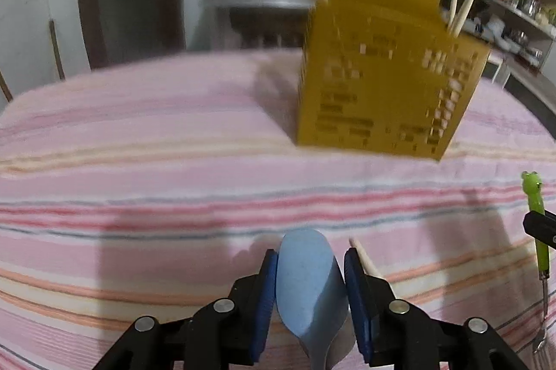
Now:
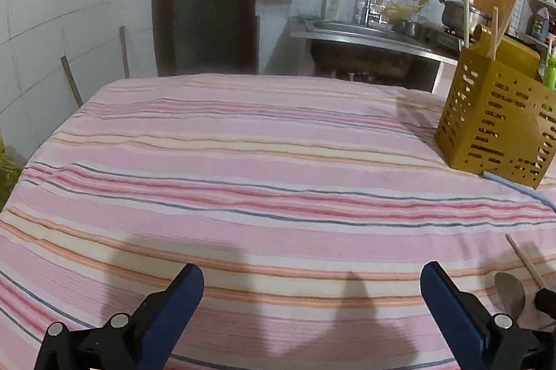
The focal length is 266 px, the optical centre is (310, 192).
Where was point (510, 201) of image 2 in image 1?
[376, 187]
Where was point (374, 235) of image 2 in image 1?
[151, 251]
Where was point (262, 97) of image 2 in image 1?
[114, 93]
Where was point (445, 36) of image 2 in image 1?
out of view
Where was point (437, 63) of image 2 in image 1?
hidden
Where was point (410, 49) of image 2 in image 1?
hidden
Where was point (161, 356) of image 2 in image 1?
on the gripper
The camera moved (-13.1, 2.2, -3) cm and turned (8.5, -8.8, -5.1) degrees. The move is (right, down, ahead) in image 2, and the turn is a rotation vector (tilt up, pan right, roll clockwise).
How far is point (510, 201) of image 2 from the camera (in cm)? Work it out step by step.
Match in image 1: (376, 187)
Lens distortion: too large to triangulate
Depth ≈ 22.5 cm
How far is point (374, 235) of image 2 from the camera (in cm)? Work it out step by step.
Match in image 1: (151, 251)
Lens distortion: too large to triangulate
Depth ≈ 18.5 cm
